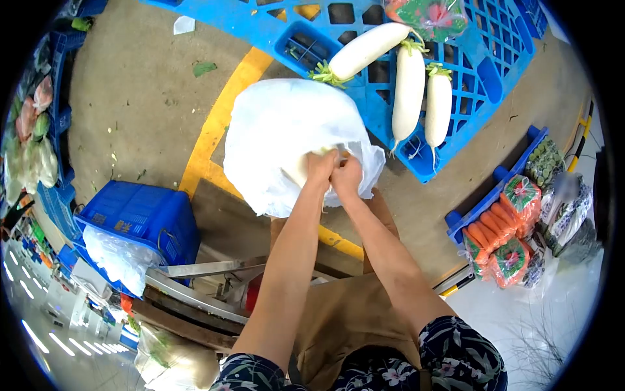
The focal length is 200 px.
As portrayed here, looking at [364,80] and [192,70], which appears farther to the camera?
[192,70]

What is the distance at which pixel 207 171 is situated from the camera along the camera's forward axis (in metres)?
0.766

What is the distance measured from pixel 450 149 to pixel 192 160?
3.227 feet

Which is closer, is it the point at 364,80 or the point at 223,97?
the point at 364,80

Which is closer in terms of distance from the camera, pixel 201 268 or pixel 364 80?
pixel 364 80

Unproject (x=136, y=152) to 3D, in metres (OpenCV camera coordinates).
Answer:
(-0.767, -0.207, 0.663)

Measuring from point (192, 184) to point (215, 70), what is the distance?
514mm

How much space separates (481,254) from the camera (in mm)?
690

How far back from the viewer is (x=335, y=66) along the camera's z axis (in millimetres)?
368

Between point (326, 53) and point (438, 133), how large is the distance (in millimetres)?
403

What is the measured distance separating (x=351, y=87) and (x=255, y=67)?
0.308 meters

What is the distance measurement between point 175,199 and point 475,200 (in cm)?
169.5

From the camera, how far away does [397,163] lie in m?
0.754

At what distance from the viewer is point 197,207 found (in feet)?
2.933

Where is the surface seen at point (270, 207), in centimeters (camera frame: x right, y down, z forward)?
(-9.3, 2.6, 54.6)

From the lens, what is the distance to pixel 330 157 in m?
0.430

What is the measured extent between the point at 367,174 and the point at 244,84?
0.467 m

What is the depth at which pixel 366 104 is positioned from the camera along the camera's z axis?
1.577 feet

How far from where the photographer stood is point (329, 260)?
3.882ft

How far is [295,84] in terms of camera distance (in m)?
0.375

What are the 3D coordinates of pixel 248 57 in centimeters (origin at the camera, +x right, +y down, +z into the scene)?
(-17.4, -43.4, 49.4)
